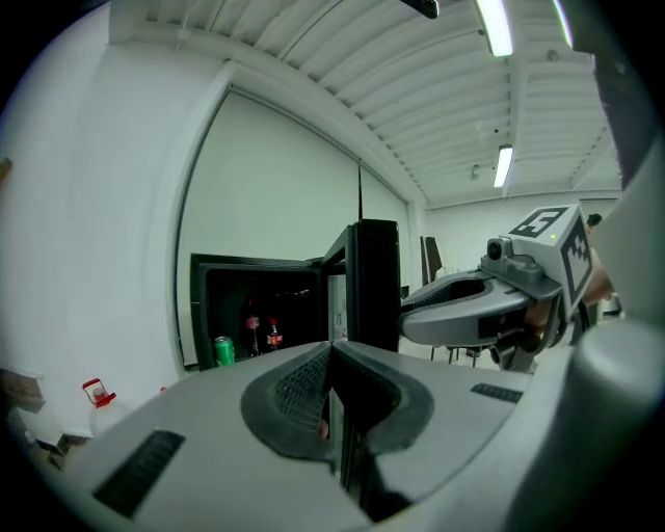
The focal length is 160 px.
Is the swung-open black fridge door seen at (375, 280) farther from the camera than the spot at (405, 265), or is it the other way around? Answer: The spot at (405, 265).
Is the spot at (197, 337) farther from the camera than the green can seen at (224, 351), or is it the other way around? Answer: The green can seen at (224, 351).
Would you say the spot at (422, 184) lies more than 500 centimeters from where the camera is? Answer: No.
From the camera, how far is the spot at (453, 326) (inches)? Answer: Around 3.6 inches.
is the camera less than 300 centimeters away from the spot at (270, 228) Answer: Yes.
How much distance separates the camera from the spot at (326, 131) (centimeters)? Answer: Around 145.2 centimeters.
